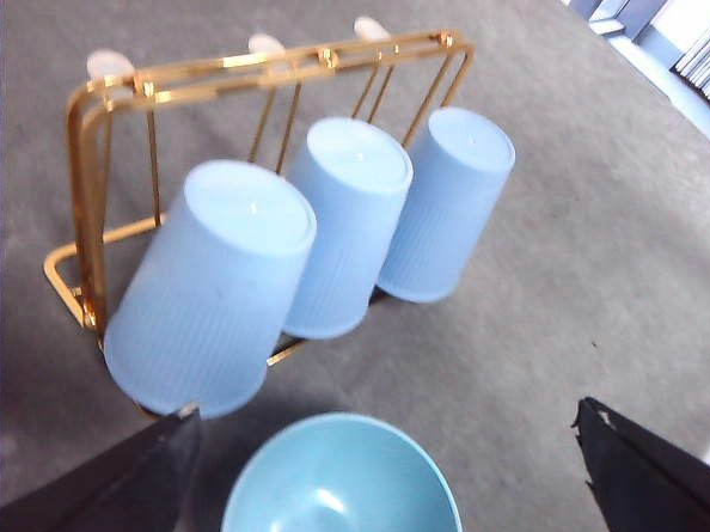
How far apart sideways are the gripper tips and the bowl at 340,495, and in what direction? left: 0.030 metres
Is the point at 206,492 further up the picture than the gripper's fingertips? no
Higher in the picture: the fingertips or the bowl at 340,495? the fingertips
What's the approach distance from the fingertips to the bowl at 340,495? about 0.147 metres
